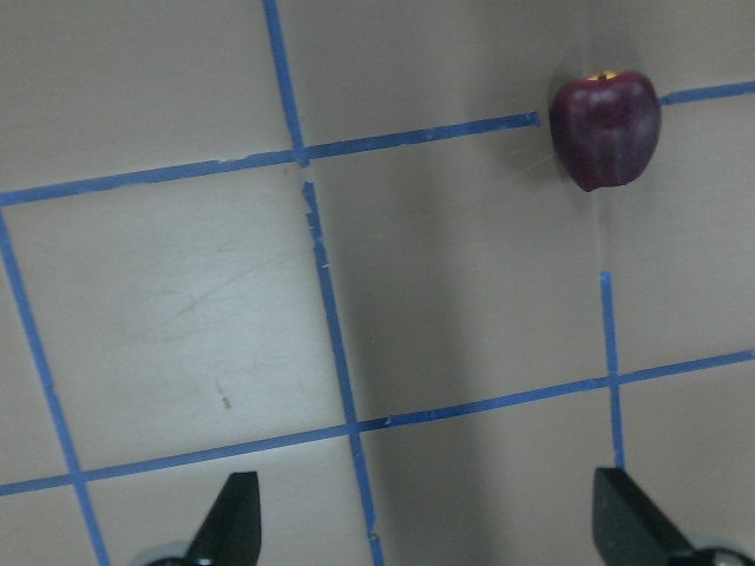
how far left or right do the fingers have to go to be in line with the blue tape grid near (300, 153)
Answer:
Approximately 3.1 inches to the left.
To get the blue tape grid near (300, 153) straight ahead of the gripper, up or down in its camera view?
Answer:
Shift up.
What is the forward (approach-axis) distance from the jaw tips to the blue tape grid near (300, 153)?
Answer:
It's 11.2 inches.
